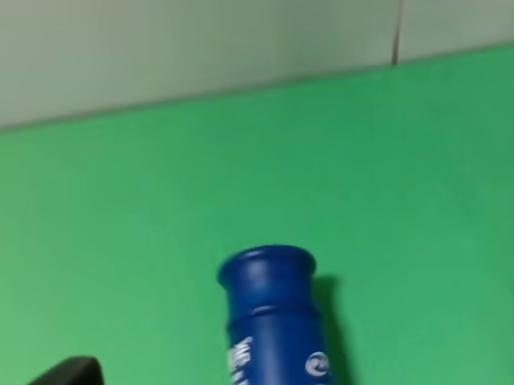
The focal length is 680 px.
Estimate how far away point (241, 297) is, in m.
0.326
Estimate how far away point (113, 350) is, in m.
0.364
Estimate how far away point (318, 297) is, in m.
0.377
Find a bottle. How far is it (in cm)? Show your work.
Position in the image: (275, 363)
Opposite edges: (230, 378), (329, 369)
Size in pixels = √((329 − 230)² + (378 − 369)²) = 99 px
True size ≈ 4.6 cm
Distance from the camera = focal length × true size / size in pixels = 680 × 4.6 / 99 = 31.6 cm
